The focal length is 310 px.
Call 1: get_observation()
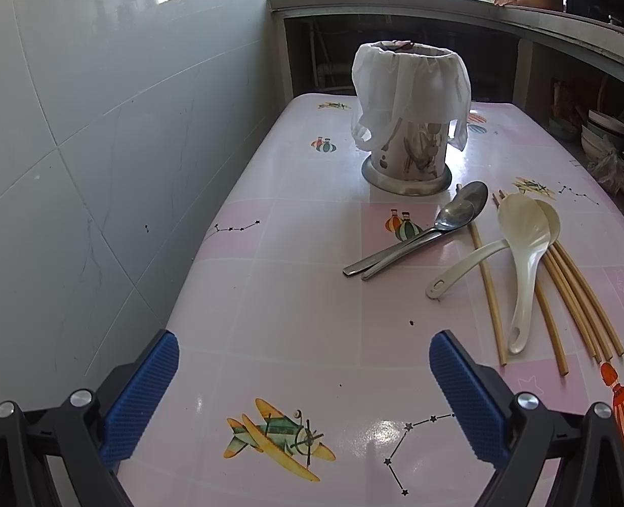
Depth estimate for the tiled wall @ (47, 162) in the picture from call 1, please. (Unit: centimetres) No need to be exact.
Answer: 30 centimetres.
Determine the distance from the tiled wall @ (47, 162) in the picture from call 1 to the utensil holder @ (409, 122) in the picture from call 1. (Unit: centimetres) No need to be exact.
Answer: 46 centimetres.
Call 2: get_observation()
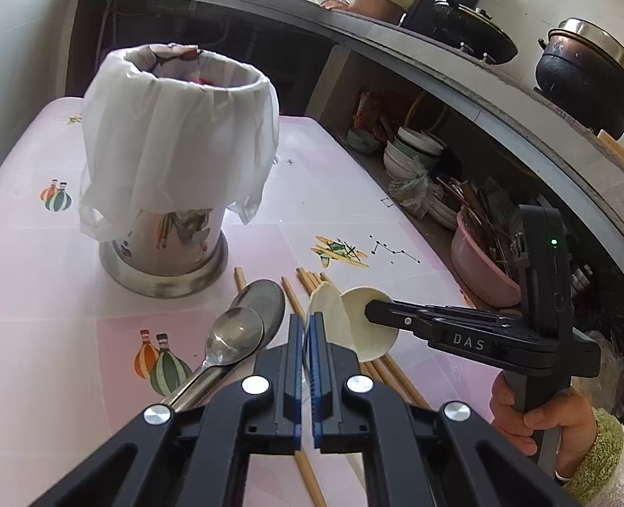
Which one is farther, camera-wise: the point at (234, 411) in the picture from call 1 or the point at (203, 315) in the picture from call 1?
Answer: The point at (203, 315) in the picture from call 1.
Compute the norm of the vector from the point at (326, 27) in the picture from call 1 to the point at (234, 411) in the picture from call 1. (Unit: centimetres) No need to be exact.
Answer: 177 centimetres.
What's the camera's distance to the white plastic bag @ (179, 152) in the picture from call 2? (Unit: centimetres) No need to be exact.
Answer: 14 centimetres.
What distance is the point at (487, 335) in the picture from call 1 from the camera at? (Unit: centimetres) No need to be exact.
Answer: 21 centimetres.
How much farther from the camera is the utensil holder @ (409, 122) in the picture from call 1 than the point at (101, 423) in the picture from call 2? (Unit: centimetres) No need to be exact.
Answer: 14 centimetres.
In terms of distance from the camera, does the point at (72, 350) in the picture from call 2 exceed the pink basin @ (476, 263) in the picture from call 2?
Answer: No.
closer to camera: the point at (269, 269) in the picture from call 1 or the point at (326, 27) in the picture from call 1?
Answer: The point at (269, 269) in the picture from call 1.
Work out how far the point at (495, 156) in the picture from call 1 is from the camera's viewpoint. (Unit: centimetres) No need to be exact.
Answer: 42 centimetres.
